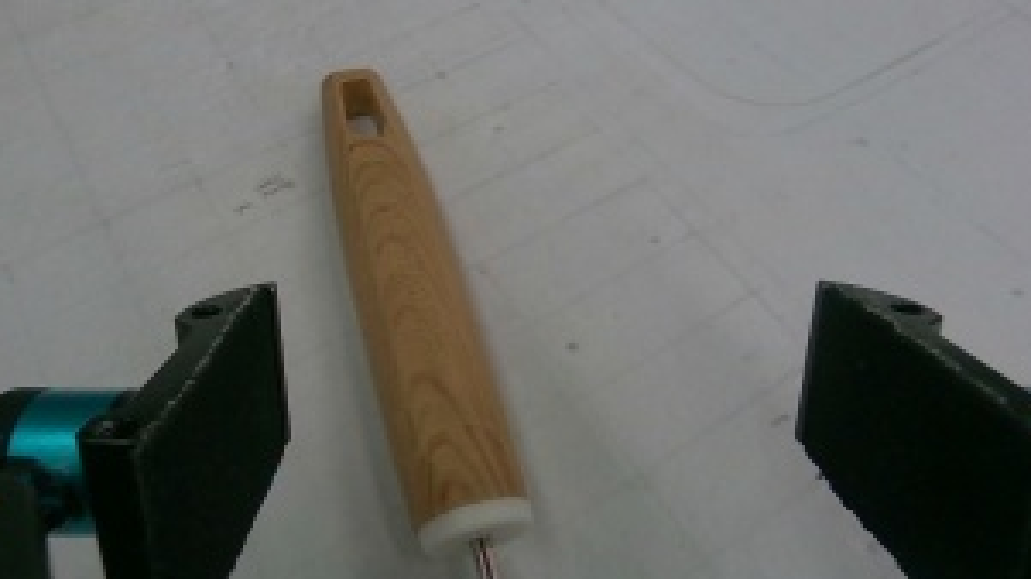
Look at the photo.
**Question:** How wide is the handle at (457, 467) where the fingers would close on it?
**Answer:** 22 millimetres

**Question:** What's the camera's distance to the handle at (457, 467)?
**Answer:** 127 millimetres

